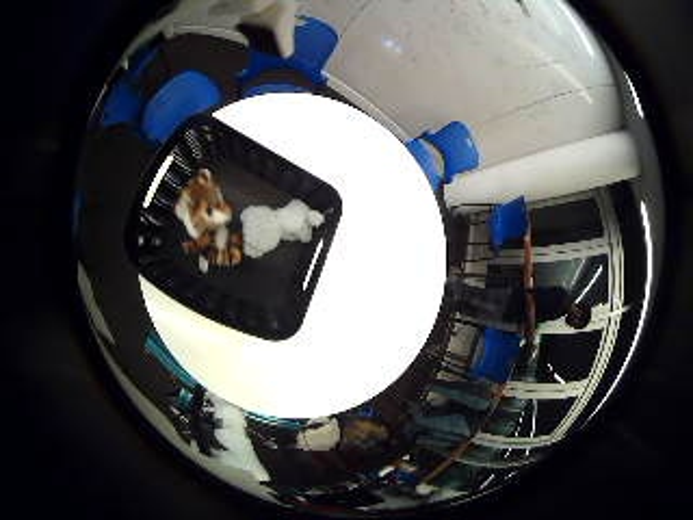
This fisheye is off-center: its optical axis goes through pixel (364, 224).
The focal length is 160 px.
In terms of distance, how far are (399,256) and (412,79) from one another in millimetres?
1645

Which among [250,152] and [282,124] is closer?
[250,152]

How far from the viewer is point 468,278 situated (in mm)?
2372

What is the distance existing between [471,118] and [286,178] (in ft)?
6.288

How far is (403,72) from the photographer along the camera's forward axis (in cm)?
118.2

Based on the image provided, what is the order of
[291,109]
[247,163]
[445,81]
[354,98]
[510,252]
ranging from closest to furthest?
[247,163] → [291,109] → [445,81] → [354,98] → [510,252]

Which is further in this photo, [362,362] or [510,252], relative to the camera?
[510,252]

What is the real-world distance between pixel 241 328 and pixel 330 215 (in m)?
0.259

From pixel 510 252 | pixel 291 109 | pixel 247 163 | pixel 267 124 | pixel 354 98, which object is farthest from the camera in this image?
pixel 510 252

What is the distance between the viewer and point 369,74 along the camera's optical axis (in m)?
1.285

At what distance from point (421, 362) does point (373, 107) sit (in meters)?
3.151

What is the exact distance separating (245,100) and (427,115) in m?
1.777

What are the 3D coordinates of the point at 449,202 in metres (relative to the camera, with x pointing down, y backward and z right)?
(-0.234, -2.167, 1.153)

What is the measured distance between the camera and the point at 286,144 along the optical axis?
1.285ft

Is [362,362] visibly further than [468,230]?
No

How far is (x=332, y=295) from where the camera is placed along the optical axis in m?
0.404

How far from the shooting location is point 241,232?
11.87 inches

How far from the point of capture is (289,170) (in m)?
0.282

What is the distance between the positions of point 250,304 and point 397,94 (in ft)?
6.426

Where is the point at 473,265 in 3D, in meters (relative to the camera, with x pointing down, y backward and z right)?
(0.836, -2.558, 1.891)

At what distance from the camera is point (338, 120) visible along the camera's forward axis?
1.647ft

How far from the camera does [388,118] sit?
1728 millimetres

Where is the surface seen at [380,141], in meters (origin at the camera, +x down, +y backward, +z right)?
(-0.300, -0.598, 0.046)
